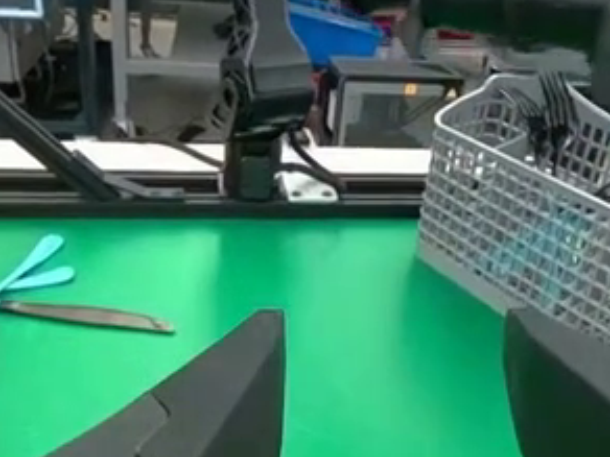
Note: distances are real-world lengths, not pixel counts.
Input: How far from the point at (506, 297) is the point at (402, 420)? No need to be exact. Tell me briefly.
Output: ~163 mm
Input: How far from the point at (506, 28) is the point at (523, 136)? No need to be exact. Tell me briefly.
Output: ~192 mm
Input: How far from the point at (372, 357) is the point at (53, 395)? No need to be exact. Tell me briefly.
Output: ~217 mm
